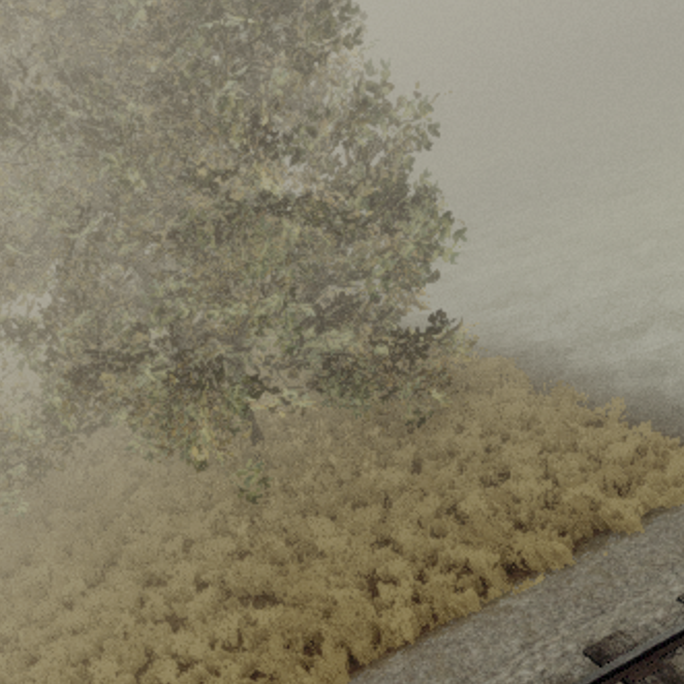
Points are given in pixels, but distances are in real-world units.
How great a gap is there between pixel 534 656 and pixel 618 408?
6581mm

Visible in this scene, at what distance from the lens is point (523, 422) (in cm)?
1445

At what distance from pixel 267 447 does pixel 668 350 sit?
367 inches

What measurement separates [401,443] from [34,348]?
8418 mm

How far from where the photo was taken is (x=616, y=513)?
10.8m

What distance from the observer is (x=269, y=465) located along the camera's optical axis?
15463 millimetres

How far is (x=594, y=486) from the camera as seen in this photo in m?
11.3

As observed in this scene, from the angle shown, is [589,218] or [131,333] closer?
[131,333]

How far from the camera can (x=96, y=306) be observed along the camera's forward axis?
44.9ft

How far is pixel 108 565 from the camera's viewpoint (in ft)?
43.9

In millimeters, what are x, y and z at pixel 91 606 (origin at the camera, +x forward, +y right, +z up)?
(11761, -4883, -5194)

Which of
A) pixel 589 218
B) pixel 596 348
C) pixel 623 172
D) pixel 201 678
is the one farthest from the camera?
pixel 623 172

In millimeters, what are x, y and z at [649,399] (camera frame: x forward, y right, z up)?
(14658, 6036, -1324)

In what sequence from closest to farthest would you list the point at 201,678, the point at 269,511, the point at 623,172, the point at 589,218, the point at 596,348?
the point at 201,678 → the point at 269,511 → the point at 596,348 → the point at 589,218 → the point at 623,172

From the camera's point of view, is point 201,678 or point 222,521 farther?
point 222,521

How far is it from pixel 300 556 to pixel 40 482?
796 cm

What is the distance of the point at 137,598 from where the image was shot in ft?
37.7

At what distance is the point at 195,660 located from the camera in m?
10.1

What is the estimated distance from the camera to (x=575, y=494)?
11020 millimetres

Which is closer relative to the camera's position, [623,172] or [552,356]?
[552,356]

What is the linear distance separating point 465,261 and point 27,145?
2076 centimetres
